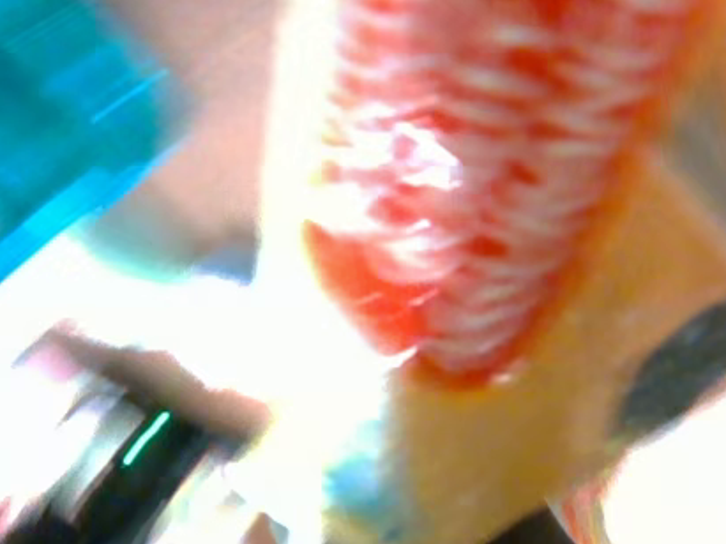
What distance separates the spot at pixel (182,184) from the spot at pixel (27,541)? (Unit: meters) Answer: Around 0.393 m, point to point.
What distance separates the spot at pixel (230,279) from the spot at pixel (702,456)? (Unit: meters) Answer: Around 0.190 m, point to point.
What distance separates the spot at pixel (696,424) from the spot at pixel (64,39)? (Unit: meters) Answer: Around 0.225 m, point to point.
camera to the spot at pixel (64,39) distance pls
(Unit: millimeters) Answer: 174 mm.
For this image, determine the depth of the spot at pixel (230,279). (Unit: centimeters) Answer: Looks like 24.6 cm.
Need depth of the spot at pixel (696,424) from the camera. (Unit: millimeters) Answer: About 172 mm from the camera.
